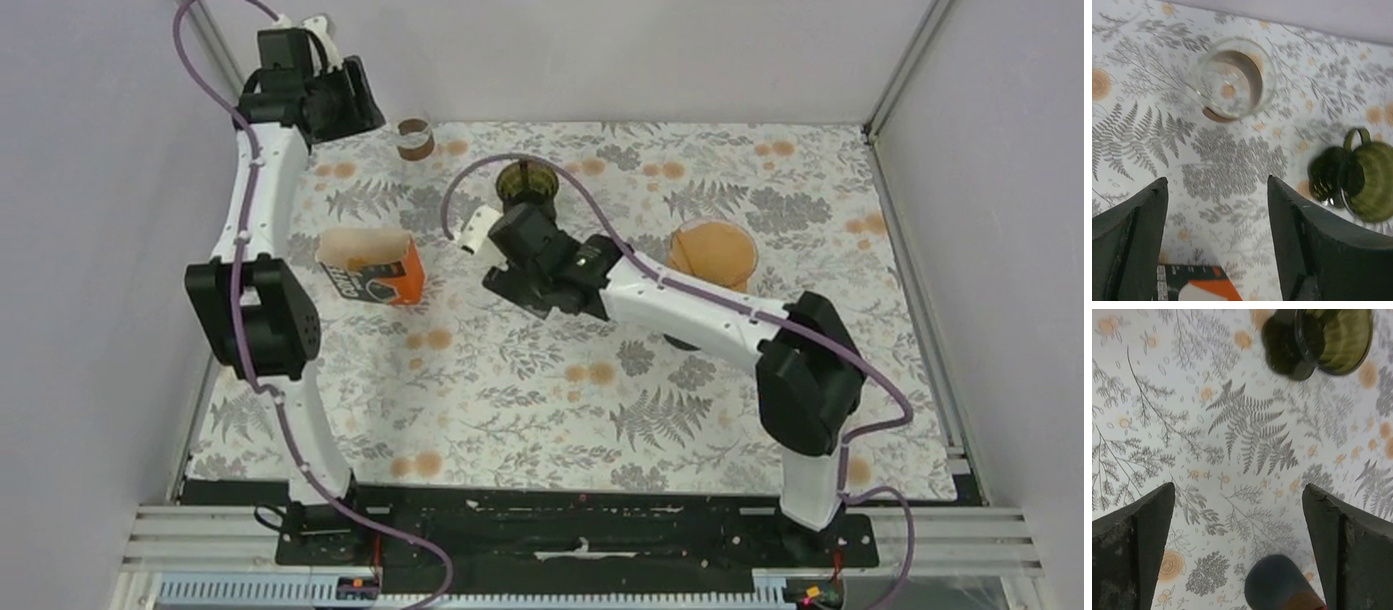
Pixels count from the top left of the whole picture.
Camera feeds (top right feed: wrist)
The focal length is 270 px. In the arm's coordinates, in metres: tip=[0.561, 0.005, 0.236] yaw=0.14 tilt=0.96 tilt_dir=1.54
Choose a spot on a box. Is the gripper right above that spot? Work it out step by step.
Box: pixel (1196, 290)
Where the gripper would land: (1180, 176)
Offset right in the image ≈ 0.012 m
Offset up in the image ≈ -0.125 m
Image right, in the arm's axes = (cos(yaw), sin(yaw)) = (cos(0.14), sin(0.14)) = (0.990, 0.140)
Image up, in the arm's axes = (-sin(yaw), cos(yaw)) = (-0.140, 0.990)
Move = offset right · image right + offset up · image up = 0.012 · (0.990, 0.140) + (-0.125) · (-0.140, 0.990) = (0.029, -0.122) m
New position = tip + move = (0.561, 0.005) + (0.029, -0.122) = (0.590, -0.117) m
Distance to move = √(0.029² + (-0.122)²) = 0.125 m
Lined up (within 0.02 m)? 0.125 ≥ 0.02, so no
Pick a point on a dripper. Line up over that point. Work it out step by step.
Dripper: pixel (1365, 177)
Where the gripper would land: (1180, 176)
Offset right in the image ≈ 0.265 m
Offset up in the image ≈ -0.005 m
Image right, in the arm's axes = (cos(yaw), sin(yaw)) = (cos(0.14), sin(0.14)) = (0.990, 0.140)
Image up, in the arm's axes = (-sin(yaw), cos(yaw)) = (-0.140, 0.990)
Move = offset right · image right + offset up · image up = 0.265 · (0.990, 0.140) + (-0.005) · (-0.140, 0.990) = (0.263, 0.032) m
New position = tip + move = (0.561, 0.005) + (0.263, 0.032) = (0.824, 0.037) m
Distance to move = √(0.263² + 0.032²) = 0.265 m
Lined up to begin with (within 0.02 m)? 0.265 ≥ 0.02, so no
